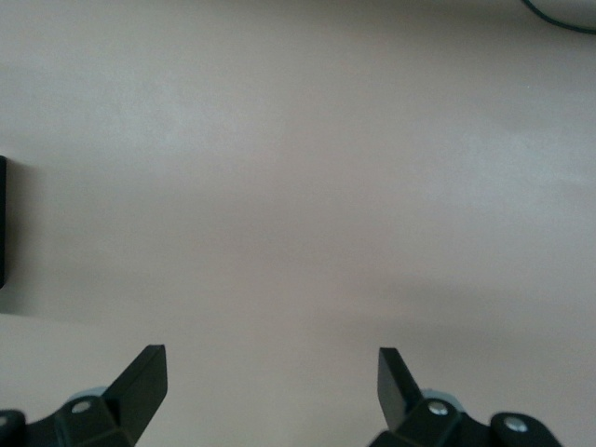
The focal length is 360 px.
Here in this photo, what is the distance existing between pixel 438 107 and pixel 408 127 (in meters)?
0.054

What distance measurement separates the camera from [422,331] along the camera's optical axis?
0.594 metres

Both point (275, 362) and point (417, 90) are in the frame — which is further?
point (275, 362)

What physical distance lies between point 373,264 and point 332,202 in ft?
0.397

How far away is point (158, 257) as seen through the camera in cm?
58.7

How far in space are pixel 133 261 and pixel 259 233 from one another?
0.697ft

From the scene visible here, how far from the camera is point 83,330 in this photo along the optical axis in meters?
0.602

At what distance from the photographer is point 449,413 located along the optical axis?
0.102m

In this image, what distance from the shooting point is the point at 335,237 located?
0.580 metres

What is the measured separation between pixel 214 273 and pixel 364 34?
1.446 feet

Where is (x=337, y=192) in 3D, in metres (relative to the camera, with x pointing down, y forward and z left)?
(-0.052, 0.572, -0.059)

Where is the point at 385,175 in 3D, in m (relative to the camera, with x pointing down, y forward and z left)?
(-0.078, 0.569, -0.134)

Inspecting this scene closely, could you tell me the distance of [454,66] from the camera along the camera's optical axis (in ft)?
1.802

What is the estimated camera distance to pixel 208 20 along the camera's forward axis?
0.546m

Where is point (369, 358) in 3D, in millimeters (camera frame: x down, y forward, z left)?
(222, 600, -115)

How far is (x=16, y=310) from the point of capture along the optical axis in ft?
1.968

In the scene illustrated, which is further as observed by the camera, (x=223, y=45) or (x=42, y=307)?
(x=42, y=307)

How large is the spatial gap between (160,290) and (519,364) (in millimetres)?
610

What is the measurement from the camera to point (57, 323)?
602 millimetres

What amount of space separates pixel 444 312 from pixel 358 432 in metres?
0.254
